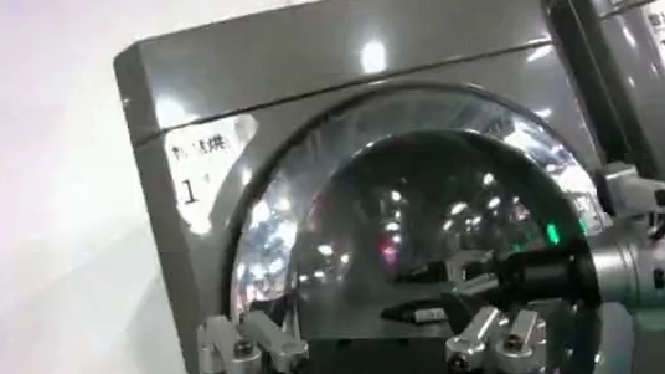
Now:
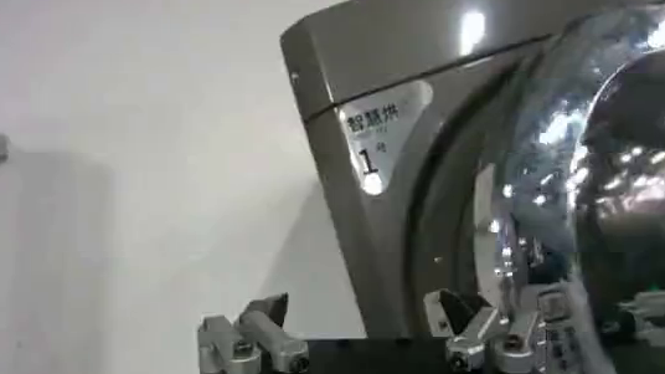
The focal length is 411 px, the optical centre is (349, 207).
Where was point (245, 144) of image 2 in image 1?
[127, 155]
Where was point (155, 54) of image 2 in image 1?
[30, 52]
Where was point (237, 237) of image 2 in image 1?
[112, 253]
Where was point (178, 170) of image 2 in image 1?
[48, 179]
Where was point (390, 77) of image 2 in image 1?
[219, 109]
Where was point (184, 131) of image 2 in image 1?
[58, 137]
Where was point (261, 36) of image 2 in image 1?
hidden
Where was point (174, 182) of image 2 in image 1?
[43, 191]
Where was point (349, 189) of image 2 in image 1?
[170, 217]
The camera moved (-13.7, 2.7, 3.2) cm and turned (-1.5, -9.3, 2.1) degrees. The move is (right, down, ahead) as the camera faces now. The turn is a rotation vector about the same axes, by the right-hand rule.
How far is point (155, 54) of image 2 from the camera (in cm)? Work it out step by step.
In image 1: (30, 52)
Lens distortion: small
Corrected for the turn = (30, 52) rotated by (1.5, 9.3, -2.1) degrees = (118, 66)
Disparity in x = 118 − 155 = -37 px
Pixels from centre = 118 − 349 = -231 px
Depth = (focal length × move right − pixels from centre × move ahead) / disparity = (411 × (-13.7) − (-231) × 3.2) / (-37) = (-5630.7 − (-739.2)) / (-37) = -4891.5 / (-37) = 132.2 cm
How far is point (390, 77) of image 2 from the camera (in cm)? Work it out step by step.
In image 1: (219, 109)
Lens distortion: small
Corrected for the turn = (219, 109) rotated by (1.5, 9.3, -2.1) degrees = (285, 105)
Disparity in x = 285 − 390 = -105 px
Pixels from centre = 285 − 349 = -64 px
Depth = (focal length × move right − pixels from centre × move ahead) / disparity = (411 × (-13.7) − (-64) × 3.2) / (-105) = (-5630.7 − (-204.8)) / (-105) = -5425.9 / (-105) = 51.7 cm
